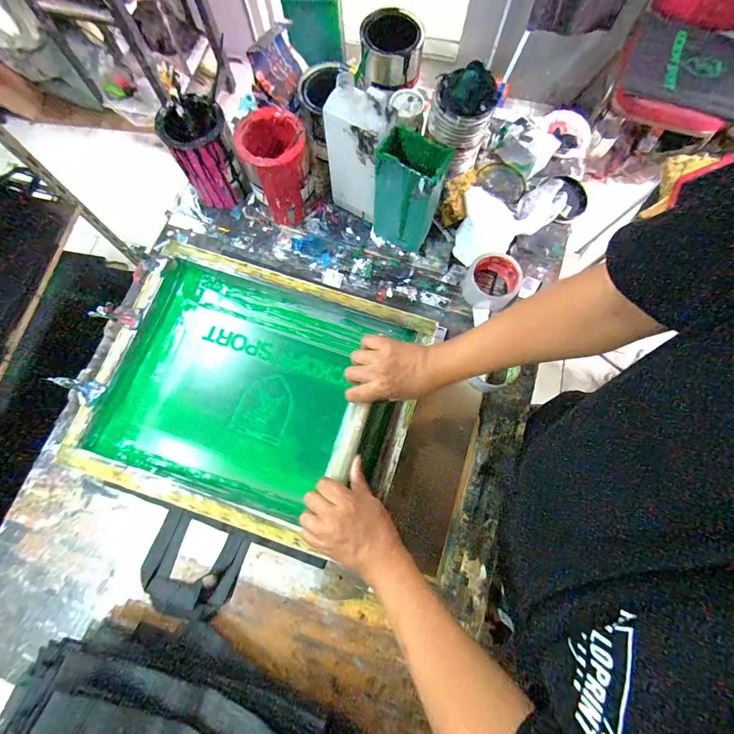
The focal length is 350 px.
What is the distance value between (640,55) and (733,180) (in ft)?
5.158

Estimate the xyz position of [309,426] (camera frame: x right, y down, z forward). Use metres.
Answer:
(-0.097, 0.100, 0.592)

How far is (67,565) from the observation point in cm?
54.0

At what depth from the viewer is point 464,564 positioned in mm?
541

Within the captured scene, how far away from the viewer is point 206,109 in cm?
58.2

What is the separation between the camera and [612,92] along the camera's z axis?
1.399 m

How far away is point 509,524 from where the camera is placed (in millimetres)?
540

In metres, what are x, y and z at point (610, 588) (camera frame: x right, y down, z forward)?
(0.287, 0.261, 0.417)

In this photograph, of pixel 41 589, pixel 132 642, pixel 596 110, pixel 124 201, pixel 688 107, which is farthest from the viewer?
pixel 124 201

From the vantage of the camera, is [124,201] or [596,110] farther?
[124,201]

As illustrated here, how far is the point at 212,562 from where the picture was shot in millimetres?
541

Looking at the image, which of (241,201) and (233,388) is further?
(241,201)

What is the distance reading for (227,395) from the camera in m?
0.602

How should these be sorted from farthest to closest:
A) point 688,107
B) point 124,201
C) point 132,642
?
1. point 124,201
2. point 688,107
3. point 132,642

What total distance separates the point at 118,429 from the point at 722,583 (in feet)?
2.590

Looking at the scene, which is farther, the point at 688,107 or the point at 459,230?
the point at 688,107

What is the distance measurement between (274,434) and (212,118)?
54.0 cm

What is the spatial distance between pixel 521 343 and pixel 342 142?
1.293 ft

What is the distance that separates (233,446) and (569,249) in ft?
5.634

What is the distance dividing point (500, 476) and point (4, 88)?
2574 mm

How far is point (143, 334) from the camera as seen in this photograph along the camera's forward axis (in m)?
0.597

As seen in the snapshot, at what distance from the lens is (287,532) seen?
51.6cm

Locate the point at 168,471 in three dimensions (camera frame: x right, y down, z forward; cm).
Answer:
(-31.4, 16.5, 55.9)
